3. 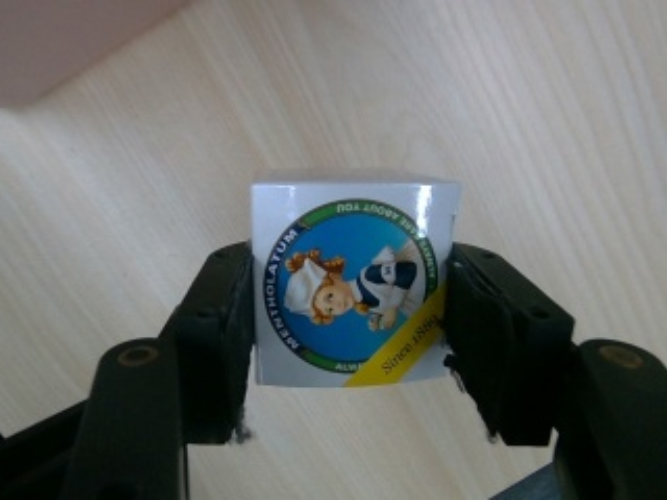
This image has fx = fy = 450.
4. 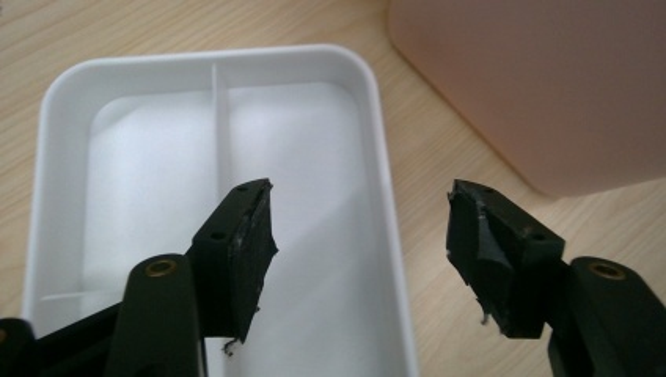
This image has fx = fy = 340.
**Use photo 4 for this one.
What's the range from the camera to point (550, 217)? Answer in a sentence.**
In camera coordinates, point (550, 217) has a depth of 18.6 centimeters.

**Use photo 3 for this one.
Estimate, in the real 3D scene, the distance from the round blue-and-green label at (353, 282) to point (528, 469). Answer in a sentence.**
Measured point to point, the round blue-and-green label at (353, 282) and point (528, 469) are 25.2 centimeters apart.

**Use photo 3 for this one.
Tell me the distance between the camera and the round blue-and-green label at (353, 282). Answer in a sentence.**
The depth of the round blue-and-green label at (353, 282) is 9.4 centimeters.

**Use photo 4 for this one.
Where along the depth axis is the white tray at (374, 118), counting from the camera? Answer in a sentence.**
Along the camera's viewing axis, the white tray at (374, 118) is 16.4 centimeters out.

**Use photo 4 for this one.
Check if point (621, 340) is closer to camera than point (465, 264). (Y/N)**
Y

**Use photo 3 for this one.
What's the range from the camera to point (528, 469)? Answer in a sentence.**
The range from the camera to point (528, 469) is 28.0 centimeters.

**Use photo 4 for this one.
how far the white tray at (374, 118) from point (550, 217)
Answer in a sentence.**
The distance from the white tray at (374, 118) to point (550, 217) is 11.3 centimeters.

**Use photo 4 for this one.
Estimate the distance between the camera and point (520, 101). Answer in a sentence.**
Seen from the camera, point (520, 101) lies at a depth of 15.3 centimeters.

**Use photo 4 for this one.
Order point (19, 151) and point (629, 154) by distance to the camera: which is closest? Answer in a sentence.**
Of point (19, 151) and point (629, 154), the lower depth value goes to point (629, 154).

